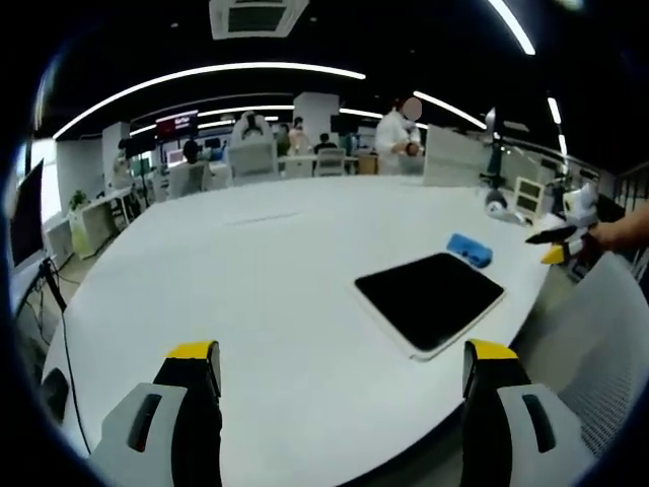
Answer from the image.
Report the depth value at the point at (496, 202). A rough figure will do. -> 28 in
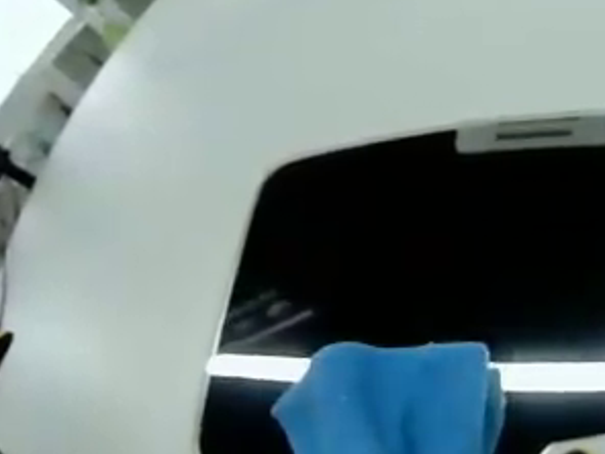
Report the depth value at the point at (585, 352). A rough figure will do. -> 4 in
